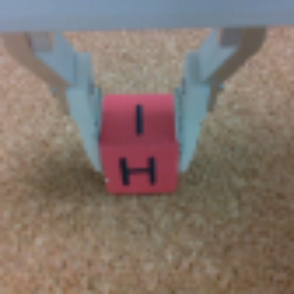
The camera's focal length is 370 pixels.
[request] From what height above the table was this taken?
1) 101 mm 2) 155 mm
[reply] 2)
